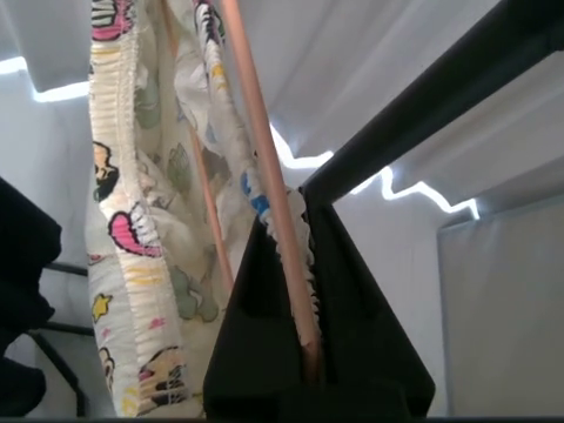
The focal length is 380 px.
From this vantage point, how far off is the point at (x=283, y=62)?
76.1 centimetres
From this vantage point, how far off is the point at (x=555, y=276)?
107.3 centimetres
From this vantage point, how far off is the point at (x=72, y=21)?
73.6 centimetres
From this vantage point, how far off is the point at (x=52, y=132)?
103.7 centimetres
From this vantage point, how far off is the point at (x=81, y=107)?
106.5 centimetres
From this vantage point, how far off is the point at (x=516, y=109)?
79.9 centimetres
